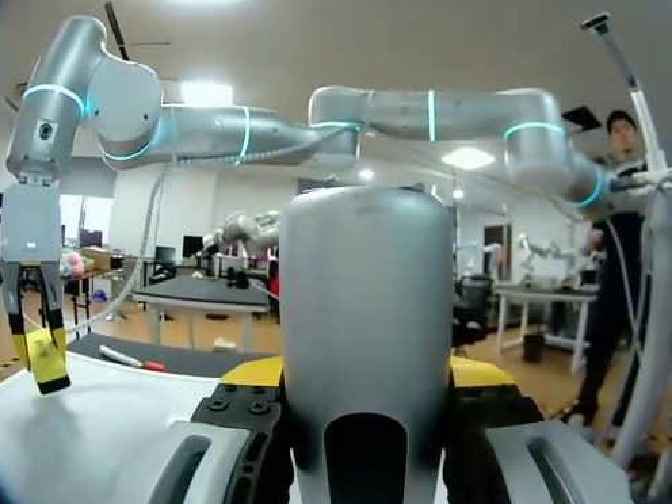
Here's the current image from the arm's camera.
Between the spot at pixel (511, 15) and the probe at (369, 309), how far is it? 2.22 metres or so.
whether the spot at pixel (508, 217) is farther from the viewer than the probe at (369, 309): Yes.
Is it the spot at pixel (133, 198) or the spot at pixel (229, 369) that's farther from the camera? The spot at pixel (133, 198) is the more distant one.
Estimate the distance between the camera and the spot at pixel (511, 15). Around 1.14 metres.
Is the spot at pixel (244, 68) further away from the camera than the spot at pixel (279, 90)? No.
